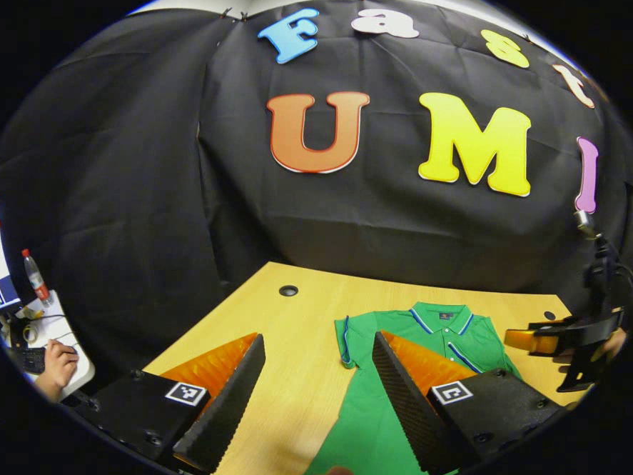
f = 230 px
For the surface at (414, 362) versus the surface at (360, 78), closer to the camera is the surface at (414, 362).
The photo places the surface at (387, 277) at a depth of 26.1 in.
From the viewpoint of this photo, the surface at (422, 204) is 22.2 in away.
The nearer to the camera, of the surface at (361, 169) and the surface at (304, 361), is the surface at (304, 361).
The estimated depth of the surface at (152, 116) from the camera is 18.9 in.
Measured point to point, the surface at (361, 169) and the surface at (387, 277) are 14.6 in apart.
